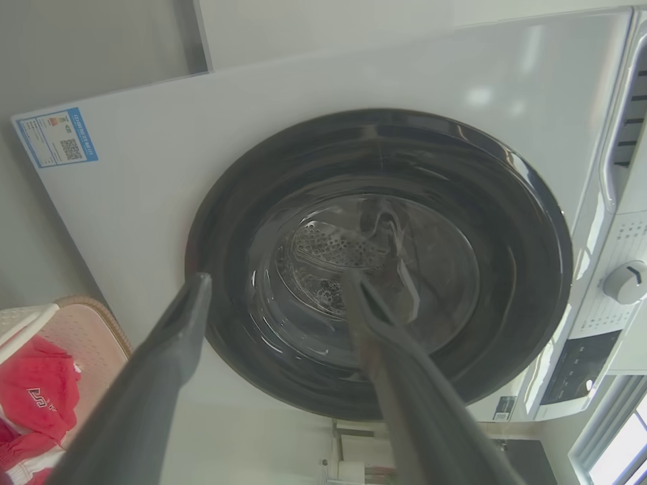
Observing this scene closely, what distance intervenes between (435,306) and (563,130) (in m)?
0.260

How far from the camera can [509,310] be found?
1.437 feet

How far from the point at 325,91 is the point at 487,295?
1.063ft

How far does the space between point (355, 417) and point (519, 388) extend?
0.263 metres

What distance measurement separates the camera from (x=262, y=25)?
0.905 metres

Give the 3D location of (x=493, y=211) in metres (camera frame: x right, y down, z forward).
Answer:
(0.187, -0.033, 0.388)

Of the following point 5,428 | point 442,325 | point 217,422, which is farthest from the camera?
point 217,422

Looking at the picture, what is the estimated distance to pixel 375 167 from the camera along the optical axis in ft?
1.229

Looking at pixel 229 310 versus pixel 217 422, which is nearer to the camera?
pixel 229 310

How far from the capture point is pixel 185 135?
0.385m

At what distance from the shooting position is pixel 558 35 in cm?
32.8

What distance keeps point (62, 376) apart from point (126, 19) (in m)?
0.755

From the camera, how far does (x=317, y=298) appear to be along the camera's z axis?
0.511m

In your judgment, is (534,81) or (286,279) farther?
(286,279)

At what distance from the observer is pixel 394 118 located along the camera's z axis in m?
0.346

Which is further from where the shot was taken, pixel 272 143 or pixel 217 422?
pixel 217 422

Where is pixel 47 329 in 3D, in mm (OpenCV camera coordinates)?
(-385, 121, 404)

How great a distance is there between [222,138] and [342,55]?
15.9cm

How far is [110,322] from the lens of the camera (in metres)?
0.411

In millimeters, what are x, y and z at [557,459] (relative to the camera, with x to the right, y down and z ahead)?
(2314, 2148, 3303)

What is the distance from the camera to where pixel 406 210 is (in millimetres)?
432

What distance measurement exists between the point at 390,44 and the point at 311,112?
0.326 ft

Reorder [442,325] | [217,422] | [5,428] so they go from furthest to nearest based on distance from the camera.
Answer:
[217,422], [442,325], [5,428]
